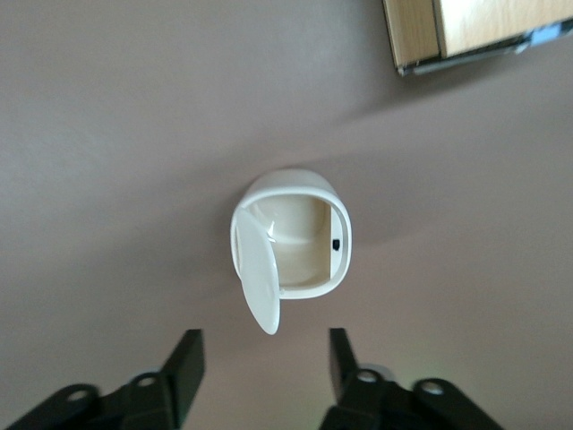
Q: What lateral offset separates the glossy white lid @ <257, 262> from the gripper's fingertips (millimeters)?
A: 28 mm to the left
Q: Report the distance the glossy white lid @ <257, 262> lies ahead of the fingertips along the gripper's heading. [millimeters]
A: about 227 mm
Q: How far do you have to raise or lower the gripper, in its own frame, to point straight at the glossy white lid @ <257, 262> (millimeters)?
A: 27 mm down
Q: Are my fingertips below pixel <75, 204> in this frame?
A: yes
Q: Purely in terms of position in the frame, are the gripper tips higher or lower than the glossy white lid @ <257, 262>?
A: lower
